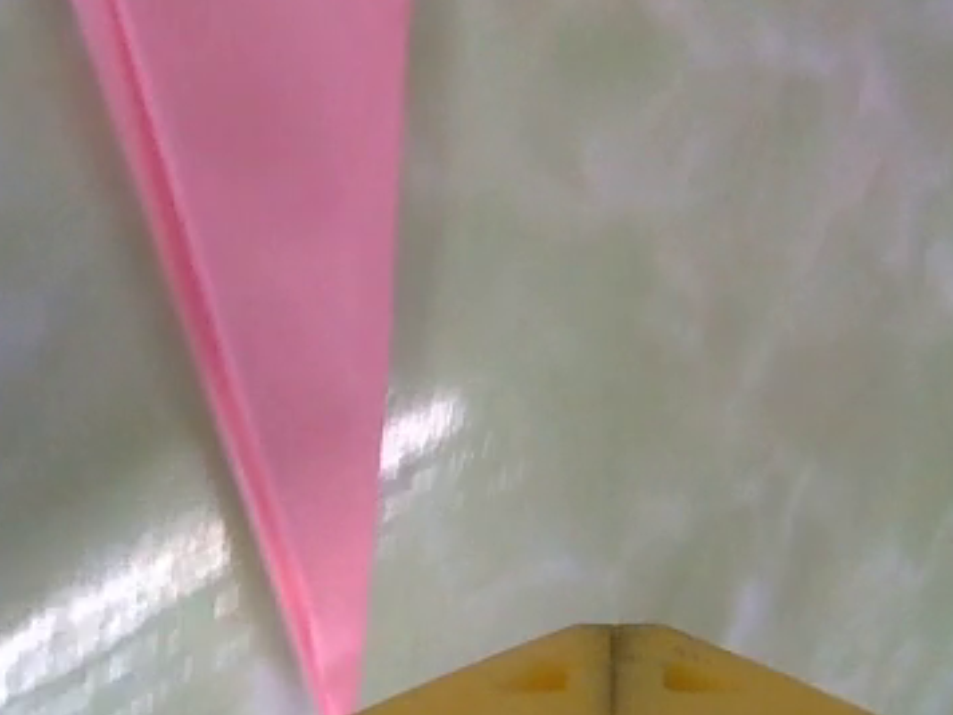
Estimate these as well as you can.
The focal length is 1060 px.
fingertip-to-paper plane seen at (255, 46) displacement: 4.2 centimeters left / 3.7 centimeters up / 5.0 centimeters forward
